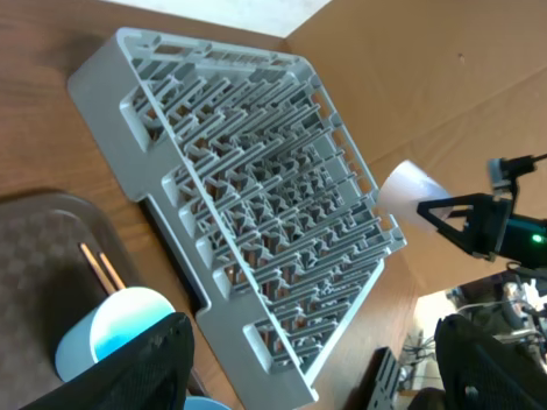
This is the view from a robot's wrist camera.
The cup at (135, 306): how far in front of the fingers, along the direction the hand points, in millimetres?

176 mm

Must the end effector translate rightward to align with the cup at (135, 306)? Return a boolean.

false

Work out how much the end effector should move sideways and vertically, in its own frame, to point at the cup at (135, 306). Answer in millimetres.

left: 155 mm, down: 149 mm

